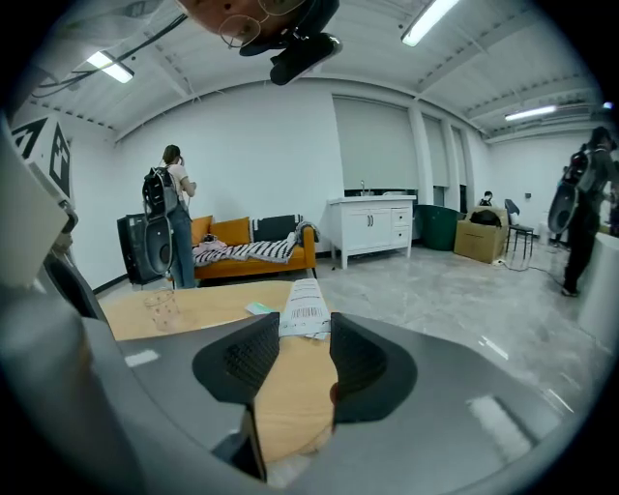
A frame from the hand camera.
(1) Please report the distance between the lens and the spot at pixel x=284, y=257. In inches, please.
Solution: 50.8 in
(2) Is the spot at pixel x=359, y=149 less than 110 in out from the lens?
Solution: Yes
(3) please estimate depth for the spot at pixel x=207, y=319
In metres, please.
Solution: 0.317 m
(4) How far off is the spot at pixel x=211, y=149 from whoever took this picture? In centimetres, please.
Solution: 162.4 cm
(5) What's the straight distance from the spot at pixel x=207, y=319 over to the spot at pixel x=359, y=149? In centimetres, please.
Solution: 257.8 cm
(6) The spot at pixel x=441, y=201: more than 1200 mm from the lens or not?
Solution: Yes
